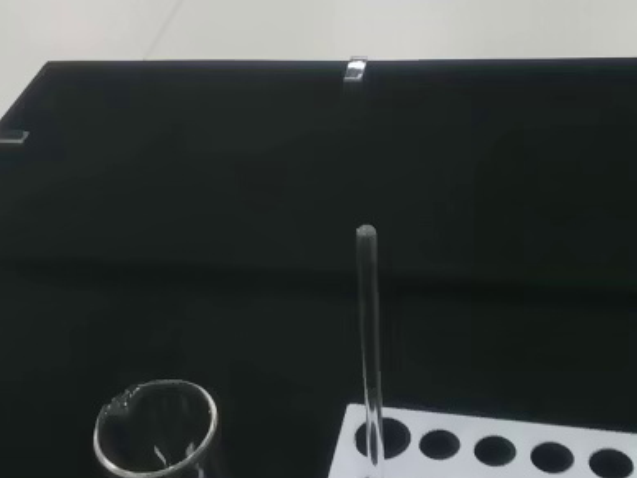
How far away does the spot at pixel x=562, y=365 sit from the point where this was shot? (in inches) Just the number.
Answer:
26.5
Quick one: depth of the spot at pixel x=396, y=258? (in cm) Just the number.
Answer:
77.6
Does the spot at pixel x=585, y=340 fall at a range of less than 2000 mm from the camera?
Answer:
Yes
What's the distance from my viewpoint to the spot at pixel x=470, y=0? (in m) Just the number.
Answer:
1.045
